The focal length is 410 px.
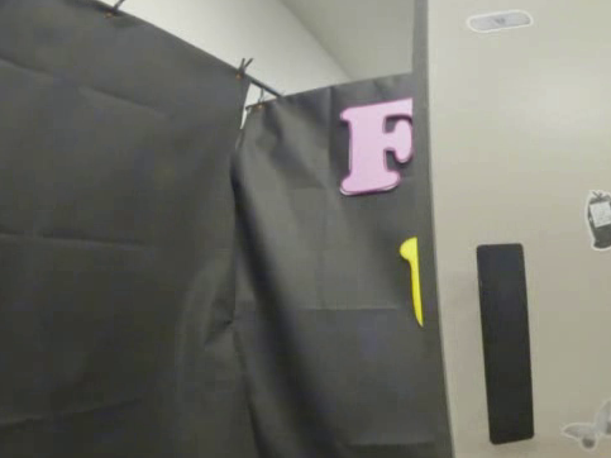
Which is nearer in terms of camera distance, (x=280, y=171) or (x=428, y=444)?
(x=428, y=444)

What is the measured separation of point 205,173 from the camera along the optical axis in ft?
4.171

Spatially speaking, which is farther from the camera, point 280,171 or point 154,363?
point 280,171

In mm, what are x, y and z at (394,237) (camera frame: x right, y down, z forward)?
(249, 26, 1122)

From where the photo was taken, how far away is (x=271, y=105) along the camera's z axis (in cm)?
150.6

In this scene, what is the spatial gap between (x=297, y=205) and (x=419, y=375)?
0.668 metres

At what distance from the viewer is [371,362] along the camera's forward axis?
100.7 centimetres

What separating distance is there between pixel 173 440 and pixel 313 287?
0.619 m

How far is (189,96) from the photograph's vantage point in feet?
4.194

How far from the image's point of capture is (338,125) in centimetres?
136.0

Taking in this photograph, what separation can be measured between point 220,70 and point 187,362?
1158 millimetres

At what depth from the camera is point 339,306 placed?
1.096m

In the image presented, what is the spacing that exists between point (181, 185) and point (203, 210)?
111 millimetres

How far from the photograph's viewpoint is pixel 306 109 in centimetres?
145.9

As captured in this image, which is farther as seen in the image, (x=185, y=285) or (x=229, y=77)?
(x=229, y=77)

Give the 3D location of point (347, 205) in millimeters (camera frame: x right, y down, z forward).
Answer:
(123, -79, 1213)

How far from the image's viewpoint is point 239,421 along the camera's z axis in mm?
1015

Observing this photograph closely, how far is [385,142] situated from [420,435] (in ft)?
3.323

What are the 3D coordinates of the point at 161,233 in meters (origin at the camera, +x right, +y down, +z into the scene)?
(-0.406, 0.004, 1.072)

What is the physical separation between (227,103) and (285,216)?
23.17 inches

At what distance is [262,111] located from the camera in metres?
1.486
